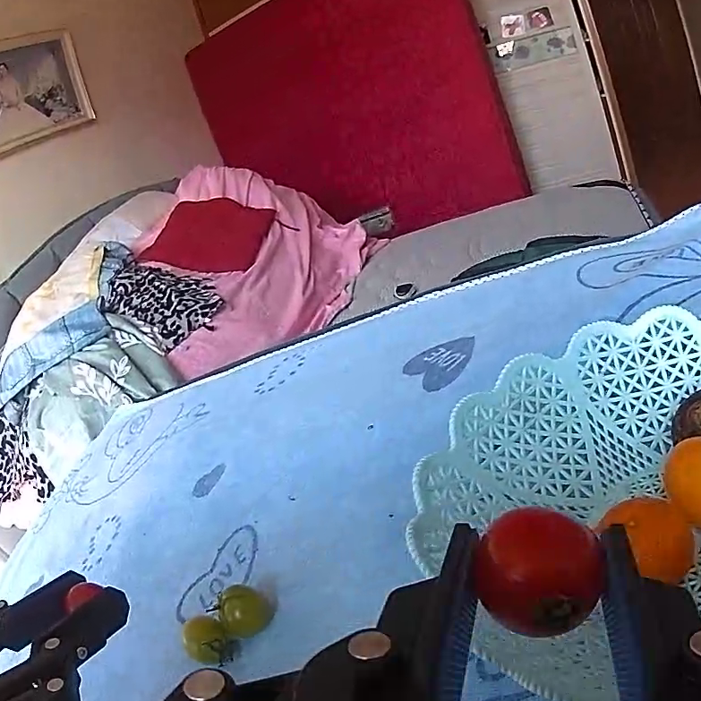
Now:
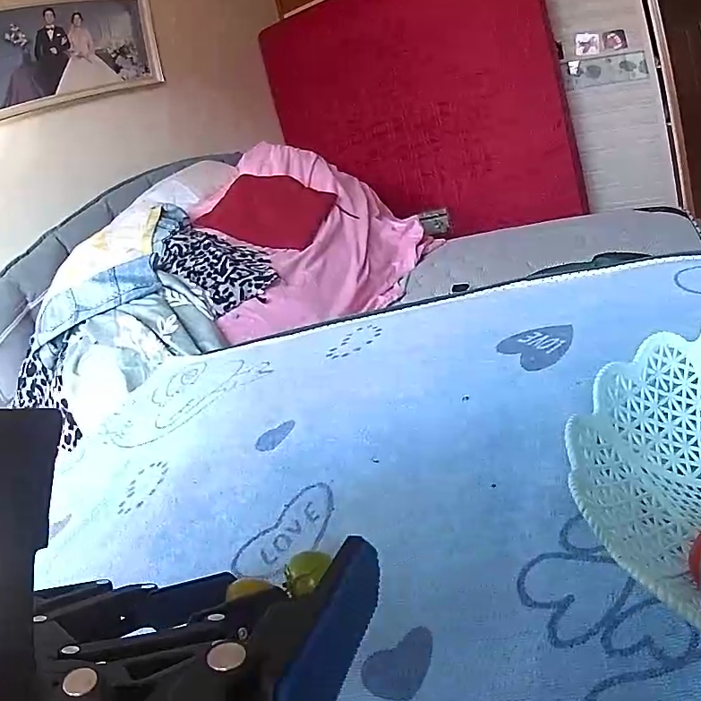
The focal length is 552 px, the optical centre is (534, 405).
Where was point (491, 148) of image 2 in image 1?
[426, 141]
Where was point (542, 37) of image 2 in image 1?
[466, 23]
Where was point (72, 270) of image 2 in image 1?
[25, 324]
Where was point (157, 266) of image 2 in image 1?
[104, 309]
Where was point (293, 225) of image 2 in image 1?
[234, 246]
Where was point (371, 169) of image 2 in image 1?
[312, 175]
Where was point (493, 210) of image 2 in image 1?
[436, 203]
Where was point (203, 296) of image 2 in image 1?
[152, 333]
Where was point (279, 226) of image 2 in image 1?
[221, 249]
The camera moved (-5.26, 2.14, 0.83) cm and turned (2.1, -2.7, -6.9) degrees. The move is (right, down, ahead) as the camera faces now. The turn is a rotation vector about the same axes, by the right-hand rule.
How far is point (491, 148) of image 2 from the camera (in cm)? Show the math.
Match in image 1: (426, 141)
Lens distortion: too large to triangulate
Depth by eye ≈ 281.2 cm
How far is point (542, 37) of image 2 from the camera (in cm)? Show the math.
Match in image 1: (466, 23)
Lens distortion: too large to triangulate
Depth by eye ≈ 247.2 cm
